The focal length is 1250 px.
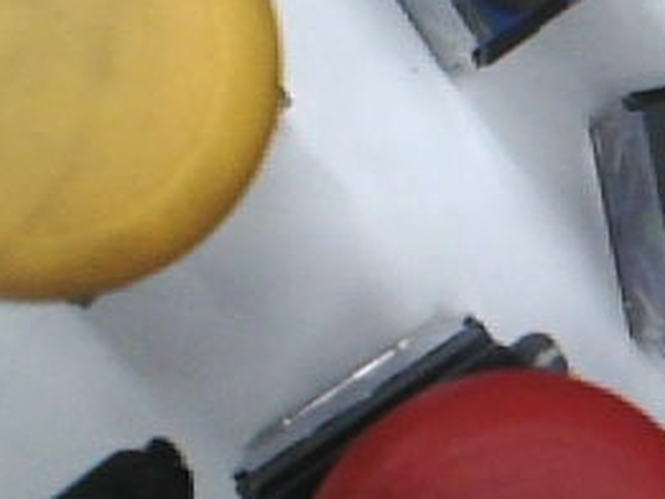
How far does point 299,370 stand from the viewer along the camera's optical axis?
17.8 centimetres

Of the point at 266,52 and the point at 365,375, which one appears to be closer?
the point at 266,52

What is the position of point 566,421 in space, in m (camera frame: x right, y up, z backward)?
(0.020, -0.015, -0.105)

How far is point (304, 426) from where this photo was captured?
164 mm

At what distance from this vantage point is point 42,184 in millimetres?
103

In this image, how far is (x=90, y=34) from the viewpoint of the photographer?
0.103 m

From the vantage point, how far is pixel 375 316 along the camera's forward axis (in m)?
0.179

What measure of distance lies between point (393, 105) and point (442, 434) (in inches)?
3.33

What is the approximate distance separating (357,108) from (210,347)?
3.9cm

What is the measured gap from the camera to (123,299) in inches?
6.93

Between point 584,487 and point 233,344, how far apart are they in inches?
3.23

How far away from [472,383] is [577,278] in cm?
7.8

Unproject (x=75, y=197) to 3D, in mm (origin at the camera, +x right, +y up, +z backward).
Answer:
(-20, 4, -103)

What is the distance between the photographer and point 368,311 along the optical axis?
0.588 feet

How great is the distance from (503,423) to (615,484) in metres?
0.011

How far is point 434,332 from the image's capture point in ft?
0.553

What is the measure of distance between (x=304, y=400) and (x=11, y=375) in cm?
3.8

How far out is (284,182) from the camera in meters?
0.179

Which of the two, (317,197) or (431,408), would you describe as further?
(317,197)

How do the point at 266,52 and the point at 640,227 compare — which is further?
the point at 640,227

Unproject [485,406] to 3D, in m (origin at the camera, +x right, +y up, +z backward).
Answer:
(0.013, -0.013, -0.106)
